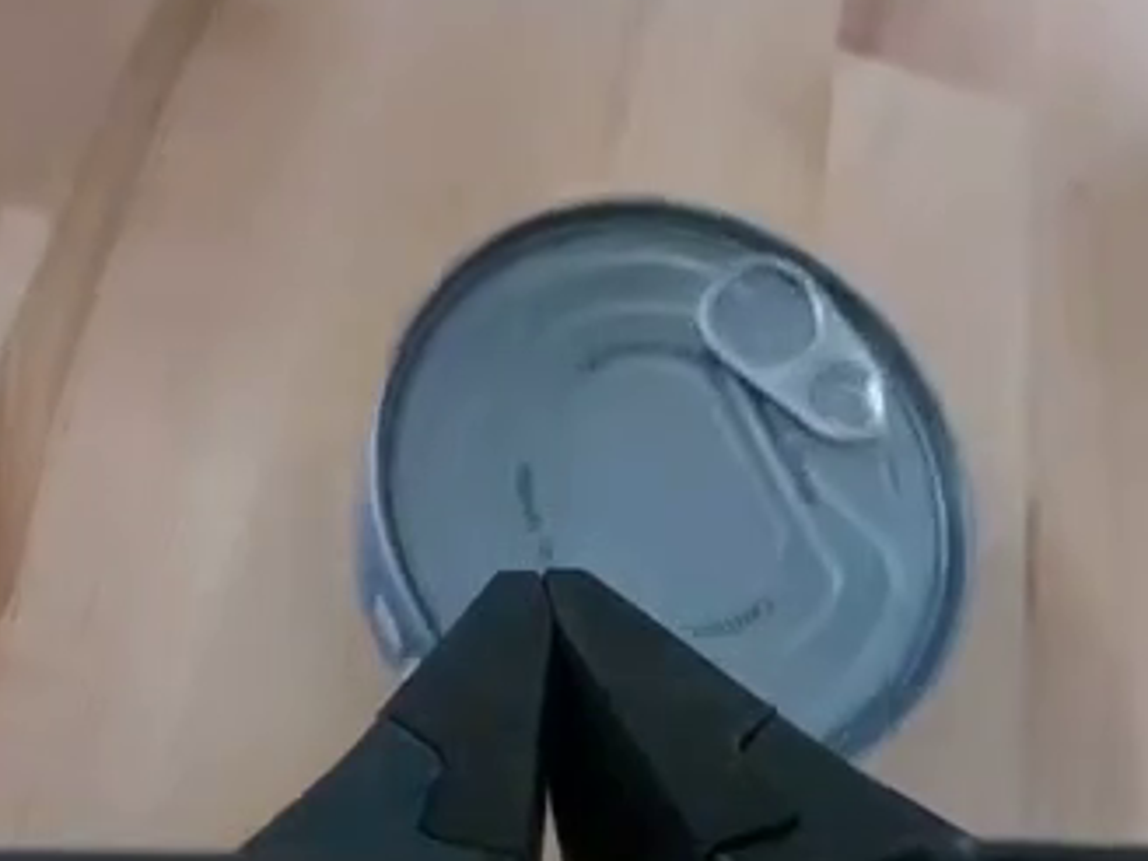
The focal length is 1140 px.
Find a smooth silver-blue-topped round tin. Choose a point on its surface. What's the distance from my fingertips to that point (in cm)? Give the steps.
Where the fingertips would meet: pixel (553, 628), depth ≈ 11.0 cm
Smooth silver-blue-topped round tin: pixel (663, 425), depth ≈ 16.1 cm
Forward = object depth - fingertip depth = 16.1 - 11.0 = 5.1 cm
Right of the fingertips ≈ 2.0 cm
Down from the fingertips ≈ -2.0 cm
Straight-line distance = √(forward² + right² + down²) = √(5.1² + 2.0² + (-2.0)²) = 5.8 cm
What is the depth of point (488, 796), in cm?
6.3
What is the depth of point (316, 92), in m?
0.208
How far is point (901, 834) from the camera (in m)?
0.060
